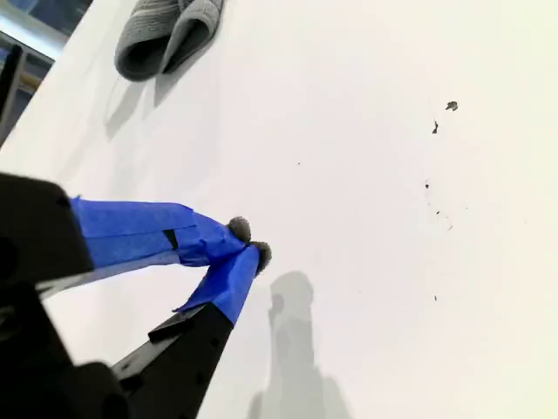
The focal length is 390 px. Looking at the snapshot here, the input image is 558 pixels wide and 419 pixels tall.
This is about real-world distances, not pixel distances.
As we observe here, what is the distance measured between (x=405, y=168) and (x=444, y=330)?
0.169 ft

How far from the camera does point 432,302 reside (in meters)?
0.111

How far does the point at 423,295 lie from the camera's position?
0.113 meters

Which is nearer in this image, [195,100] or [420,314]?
[420,314]

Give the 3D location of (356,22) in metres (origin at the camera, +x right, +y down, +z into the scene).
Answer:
(0.031, -0.078, 0.167)

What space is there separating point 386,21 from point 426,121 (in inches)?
2.06

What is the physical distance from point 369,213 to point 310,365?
0.054 m

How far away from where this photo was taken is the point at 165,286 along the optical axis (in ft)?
0.631

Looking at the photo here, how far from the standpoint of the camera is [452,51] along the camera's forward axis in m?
0.132

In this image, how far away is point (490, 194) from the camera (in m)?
0.109

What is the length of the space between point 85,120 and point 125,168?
11.6cm

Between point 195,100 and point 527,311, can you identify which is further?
point 195,100

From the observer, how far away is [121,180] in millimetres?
258

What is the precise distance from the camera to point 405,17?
149 millimetres

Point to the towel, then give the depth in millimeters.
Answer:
(165, 31), 268 millimeters

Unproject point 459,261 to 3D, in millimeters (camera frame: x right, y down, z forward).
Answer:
(49, 15, 110)

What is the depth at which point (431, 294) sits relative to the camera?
11.2 centimetres

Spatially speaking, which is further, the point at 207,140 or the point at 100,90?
the point at 100,90
